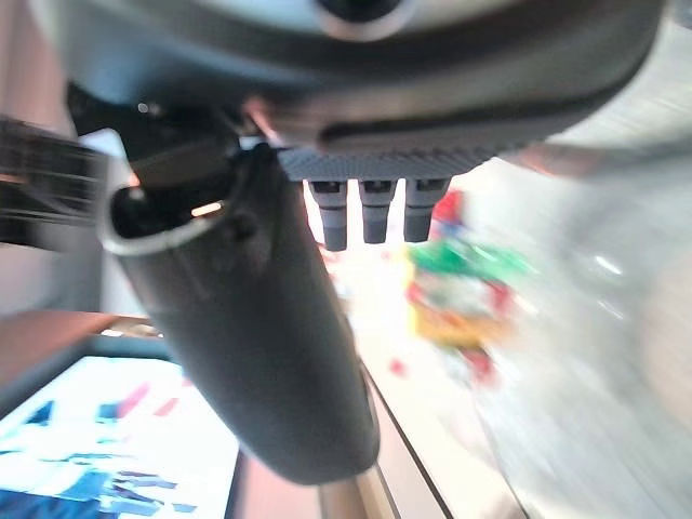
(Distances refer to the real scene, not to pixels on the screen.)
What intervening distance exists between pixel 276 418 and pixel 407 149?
0.224 ft

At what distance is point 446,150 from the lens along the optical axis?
0.067 m

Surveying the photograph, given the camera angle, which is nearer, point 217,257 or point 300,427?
point 217,257

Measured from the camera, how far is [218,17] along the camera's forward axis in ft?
0.131

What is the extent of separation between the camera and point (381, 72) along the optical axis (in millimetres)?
47

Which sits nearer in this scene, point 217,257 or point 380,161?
point 217,257

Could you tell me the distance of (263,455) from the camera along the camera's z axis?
0.293ft

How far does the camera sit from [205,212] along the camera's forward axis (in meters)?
0.054

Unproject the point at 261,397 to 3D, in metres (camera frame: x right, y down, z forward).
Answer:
(-0.019, 0.030, 0.074)

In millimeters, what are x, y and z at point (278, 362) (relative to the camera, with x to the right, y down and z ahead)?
(-14, 21, 70)

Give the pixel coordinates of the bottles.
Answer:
(460,291)

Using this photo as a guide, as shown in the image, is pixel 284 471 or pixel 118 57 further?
pixel 284 471

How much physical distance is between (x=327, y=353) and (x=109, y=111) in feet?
0.201

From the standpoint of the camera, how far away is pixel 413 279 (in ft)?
1.799

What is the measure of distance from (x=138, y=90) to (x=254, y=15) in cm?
2.0

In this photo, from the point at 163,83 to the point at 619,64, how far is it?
0.225 ft

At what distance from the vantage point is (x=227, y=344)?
6.3 centimetres

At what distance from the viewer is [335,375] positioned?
82mm
